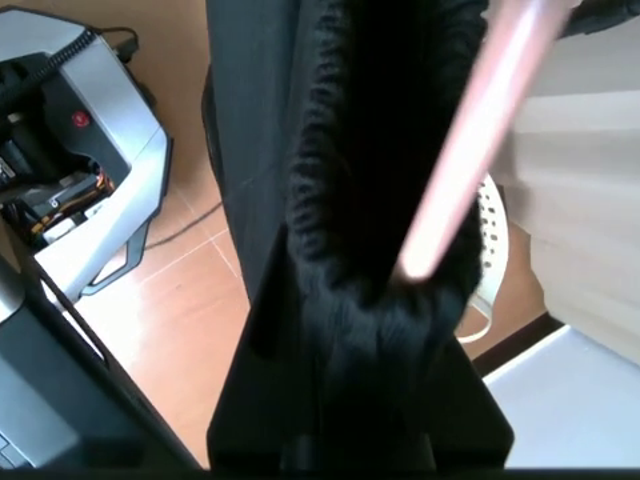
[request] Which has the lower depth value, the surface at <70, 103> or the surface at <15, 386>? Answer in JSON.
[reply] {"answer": "surface at <15, 386>"}
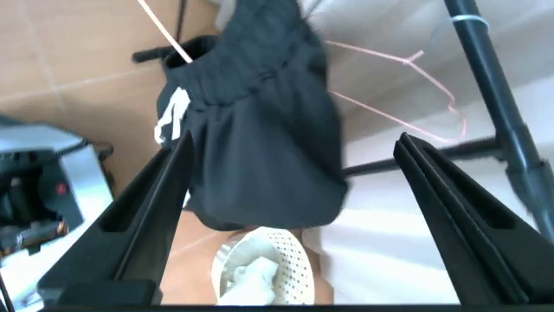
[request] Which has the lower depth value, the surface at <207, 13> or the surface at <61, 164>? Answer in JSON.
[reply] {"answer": "surface at <61, 164>"}
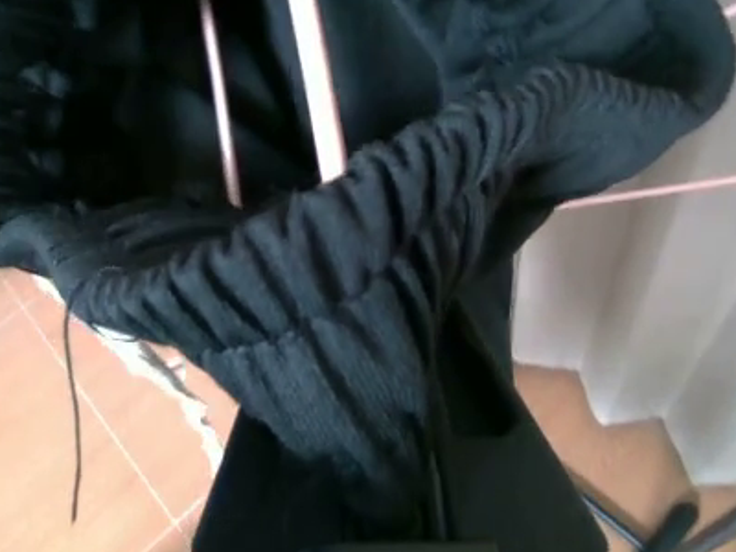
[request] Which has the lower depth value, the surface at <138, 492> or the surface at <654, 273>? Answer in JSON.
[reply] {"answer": "surface at <654, 273>"}
